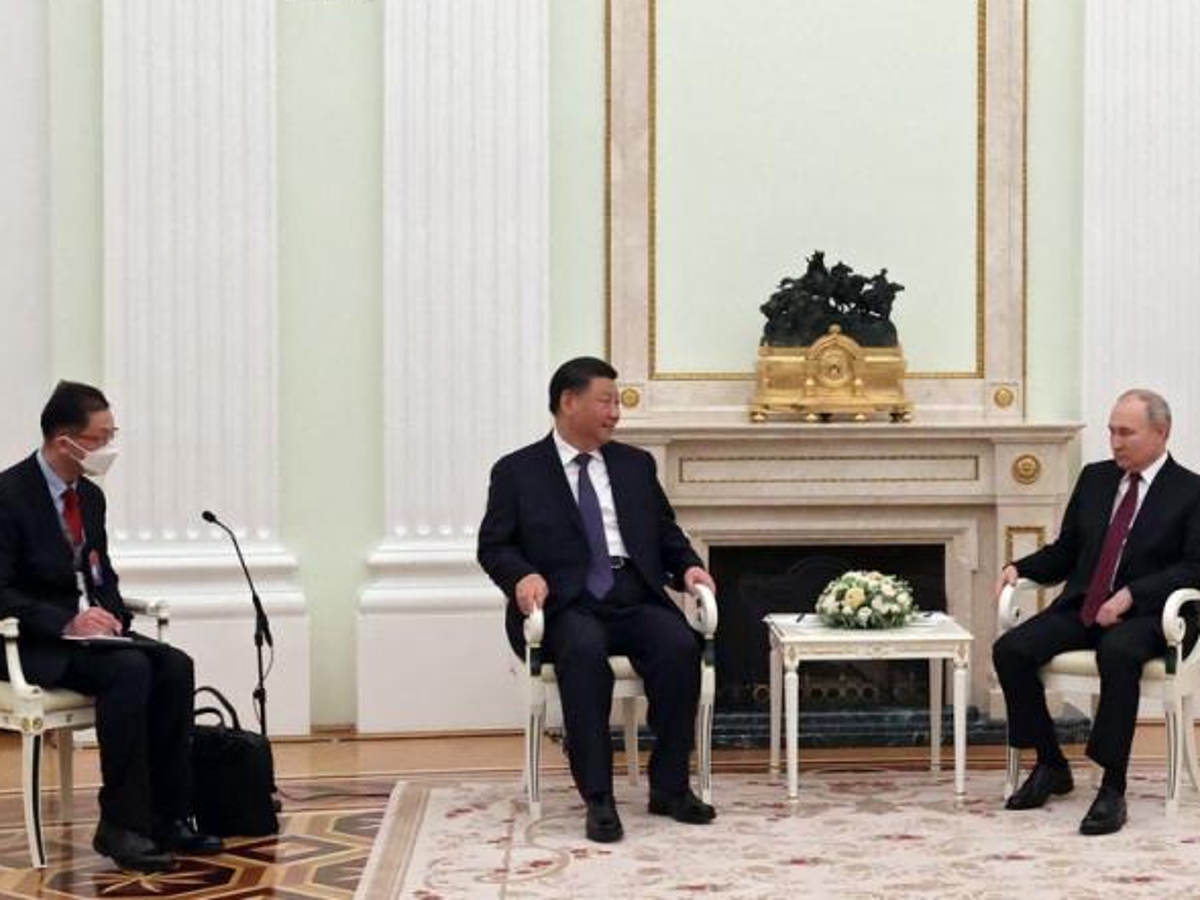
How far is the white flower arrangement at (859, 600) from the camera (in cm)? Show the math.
Edges: (815, 602), (914, 602)
Actual span ≈ 35.5 cm
Span in the image = 914 - 815 = 99 px
Focal length ≈ 2240 px
Depth = focal length * actual span / span in the image = 2240 * 35.5 / 99 = 803.2 cm
